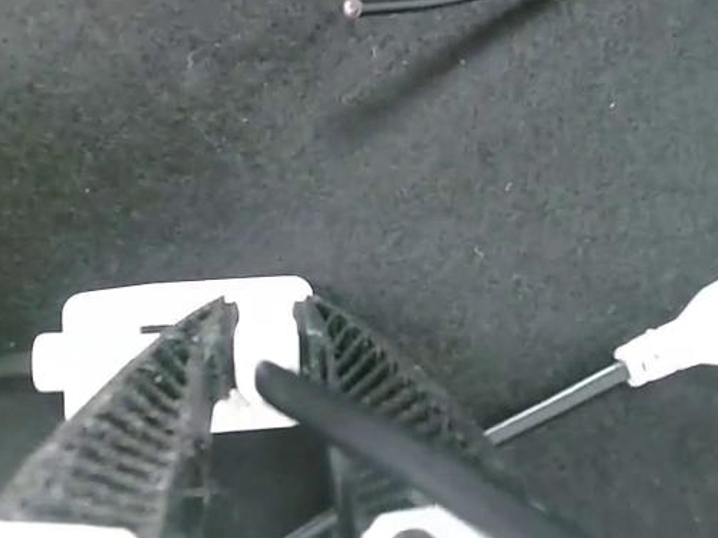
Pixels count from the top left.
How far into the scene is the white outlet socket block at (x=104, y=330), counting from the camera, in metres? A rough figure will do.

Approx. 0.13 metres.

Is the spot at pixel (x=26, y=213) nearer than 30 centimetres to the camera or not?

Yes.

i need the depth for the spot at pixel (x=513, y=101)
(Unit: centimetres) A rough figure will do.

Approx. 15 centimetres.

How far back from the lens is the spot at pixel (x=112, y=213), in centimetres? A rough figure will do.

Approx. 14 centimetres.

